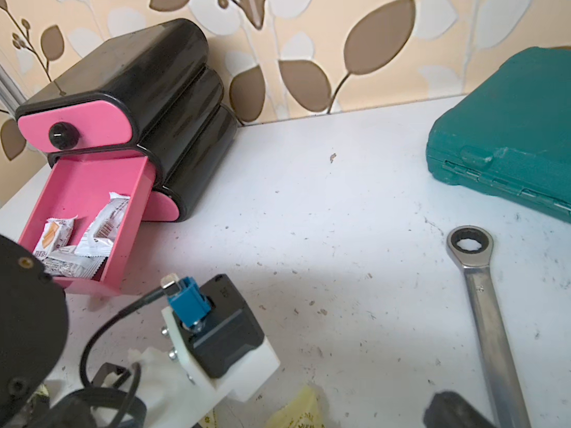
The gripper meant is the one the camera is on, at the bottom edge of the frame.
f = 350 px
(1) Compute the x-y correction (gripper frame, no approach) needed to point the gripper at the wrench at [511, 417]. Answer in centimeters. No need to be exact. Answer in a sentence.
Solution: To center the wrench at [511, 417] on the tool axis, the gripper moves 17 cm right and 12 cm down.
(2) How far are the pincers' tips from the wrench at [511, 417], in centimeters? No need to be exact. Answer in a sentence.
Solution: The gap from the gripper tips to the wrench at [511, 417] is around 22 cm.
